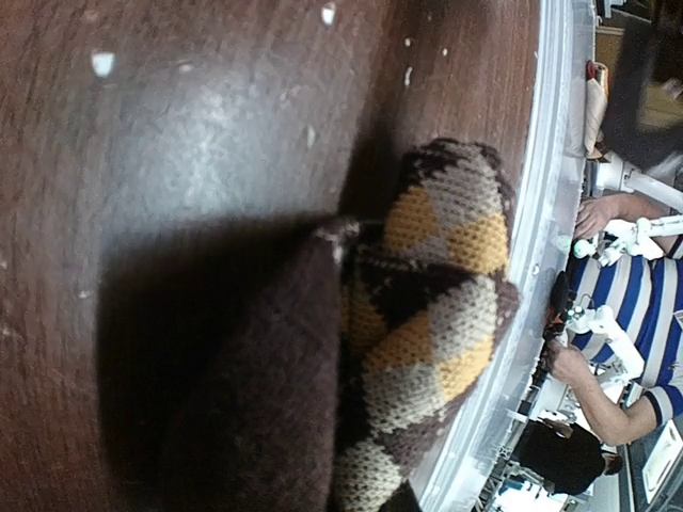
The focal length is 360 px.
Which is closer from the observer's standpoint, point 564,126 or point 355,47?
point 355,47

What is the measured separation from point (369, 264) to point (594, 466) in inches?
86.68

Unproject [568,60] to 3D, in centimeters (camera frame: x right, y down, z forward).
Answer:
(19.9, -18.9, 25.0)

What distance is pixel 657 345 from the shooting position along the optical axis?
65.7cm

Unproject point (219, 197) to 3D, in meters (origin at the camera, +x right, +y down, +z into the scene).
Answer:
(-0.019, -0.010, 0.050)

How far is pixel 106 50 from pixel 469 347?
7.3 cm

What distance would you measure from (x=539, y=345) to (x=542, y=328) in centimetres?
6.3

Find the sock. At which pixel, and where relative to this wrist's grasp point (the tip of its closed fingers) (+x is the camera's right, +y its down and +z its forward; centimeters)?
(427, 320), offset (1.3, -4.3, -3.0)

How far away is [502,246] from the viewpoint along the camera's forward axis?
6.9cm

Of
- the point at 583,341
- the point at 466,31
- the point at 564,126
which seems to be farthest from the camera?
the point at 583,341

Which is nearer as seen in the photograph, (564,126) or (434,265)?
(434,265)

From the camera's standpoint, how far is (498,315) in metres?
0.066

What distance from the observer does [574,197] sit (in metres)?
0.485

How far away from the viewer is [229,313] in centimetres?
5.7

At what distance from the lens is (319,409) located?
0.156 ft

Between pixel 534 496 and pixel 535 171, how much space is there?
3555 mm

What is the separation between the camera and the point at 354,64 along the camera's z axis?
0.064 m

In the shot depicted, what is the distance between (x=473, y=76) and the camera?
0.108 meters
